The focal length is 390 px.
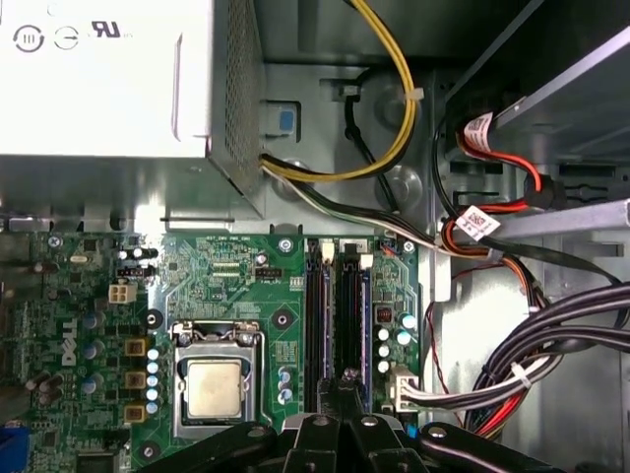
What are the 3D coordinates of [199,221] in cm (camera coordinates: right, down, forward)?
(-6.7, -1.2, 23.0)

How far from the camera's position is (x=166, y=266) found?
0.226m

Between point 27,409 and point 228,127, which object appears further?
point 27,409

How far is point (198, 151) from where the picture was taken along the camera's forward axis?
88 mm

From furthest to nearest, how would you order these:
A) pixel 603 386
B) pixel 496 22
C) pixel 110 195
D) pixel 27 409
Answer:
pixel 603 386
pixel 27 409
pixel 496 22
pixel 110 195

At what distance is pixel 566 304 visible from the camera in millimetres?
173

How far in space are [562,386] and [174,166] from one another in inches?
10.89

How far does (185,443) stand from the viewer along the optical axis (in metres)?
0.221

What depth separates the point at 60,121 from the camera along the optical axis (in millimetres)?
87

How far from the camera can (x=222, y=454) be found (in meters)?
0.090

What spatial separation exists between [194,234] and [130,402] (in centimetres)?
10.2

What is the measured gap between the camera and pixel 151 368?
0.706 ft

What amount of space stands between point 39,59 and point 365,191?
183 millimetres

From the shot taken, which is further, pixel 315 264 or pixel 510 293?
pixel 510 293

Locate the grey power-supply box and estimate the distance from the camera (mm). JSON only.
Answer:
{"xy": [109, 89], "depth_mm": 87}

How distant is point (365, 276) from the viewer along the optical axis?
0.218 meters

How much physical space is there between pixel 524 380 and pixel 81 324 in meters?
0.234

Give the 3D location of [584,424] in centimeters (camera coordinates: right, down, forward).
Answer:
(17.7, 11.9, 25.2)
